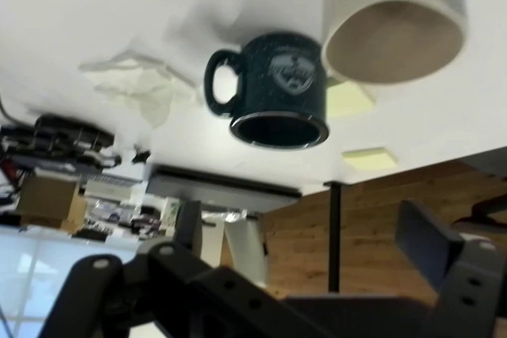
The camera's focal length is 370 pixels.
Which direction would be a mistaken instruction for sliding from the dark mug over to the white cup in this image, left or right?
[a] right [b] left
Answer:
b
Suppose the white cup gets towed away from the dark mug. Which side of the white cup is at the front, right or left?
[a] left [b] right
Answer:
b
